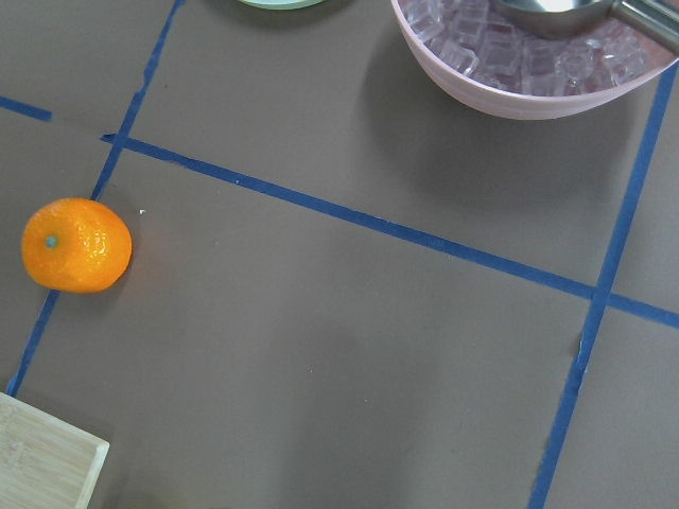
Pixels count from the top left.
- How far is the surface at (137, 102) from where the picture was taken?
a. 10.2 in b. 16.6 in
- b
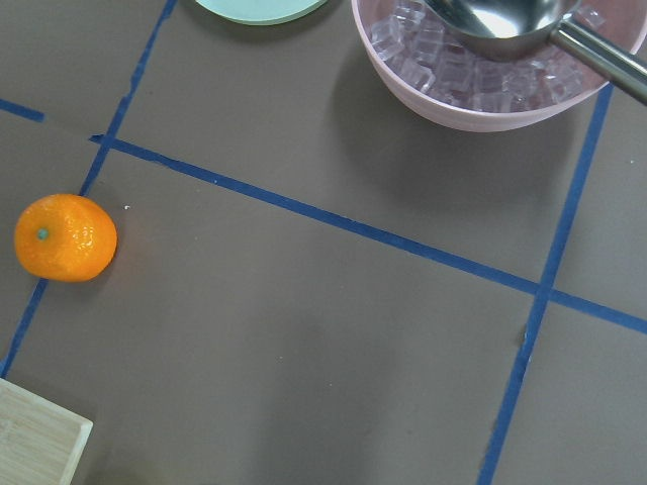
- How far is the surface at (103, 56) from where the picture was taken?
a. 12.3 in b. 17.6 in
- b
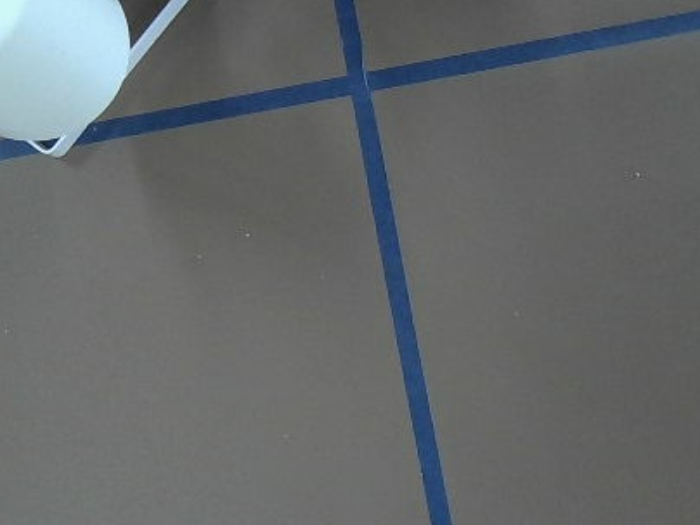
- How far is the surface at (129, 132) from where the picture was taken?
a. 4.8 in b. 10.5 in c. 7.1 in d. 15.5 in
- d
